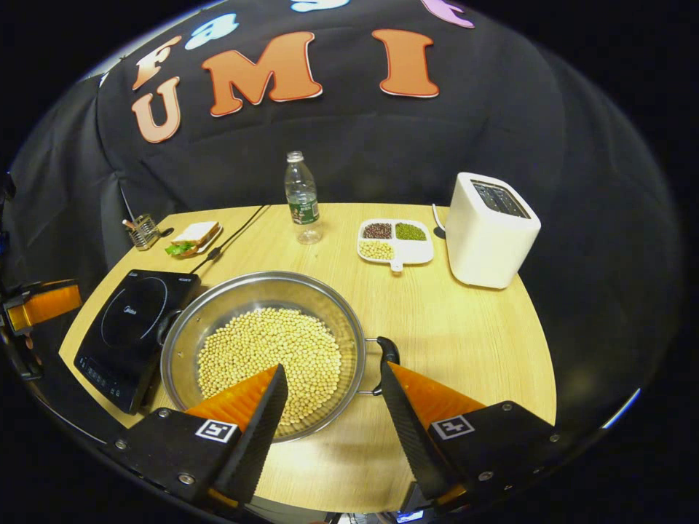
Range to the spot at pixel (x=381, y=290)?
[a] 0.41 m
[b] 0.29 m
a
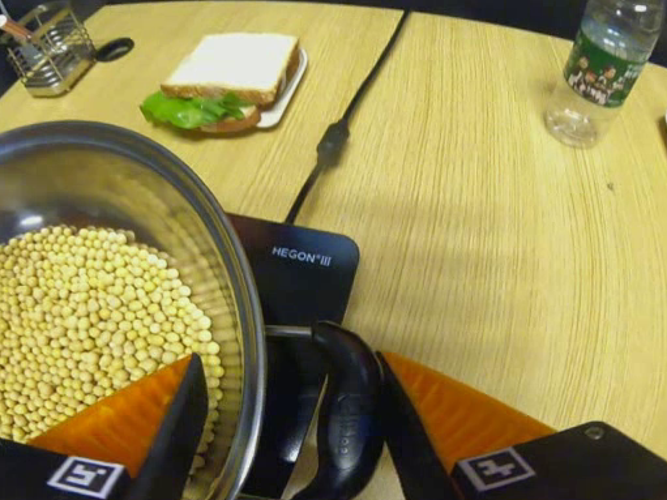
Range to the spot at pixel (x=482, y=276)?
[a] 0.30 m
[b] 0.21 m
a
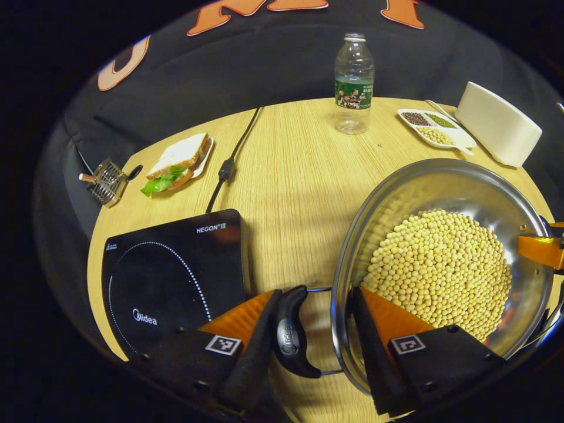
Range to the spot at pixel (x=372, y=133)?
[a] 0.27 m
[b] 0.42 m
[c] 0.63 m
a
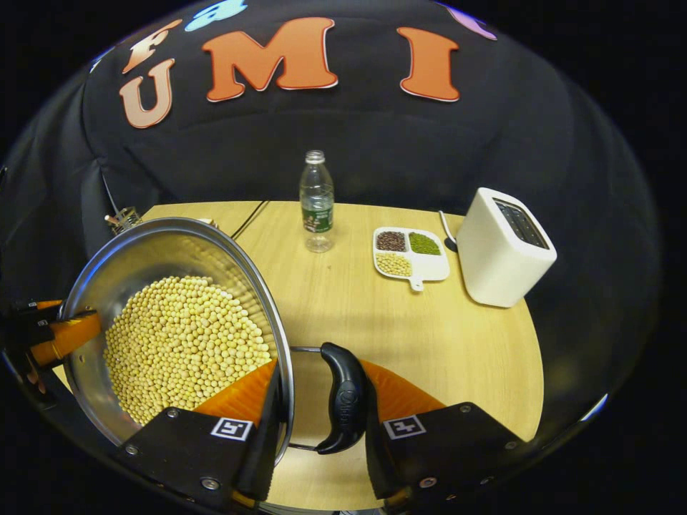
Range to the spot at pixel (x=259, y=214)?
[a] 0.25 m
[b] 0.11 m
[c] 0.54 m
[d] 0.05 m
c
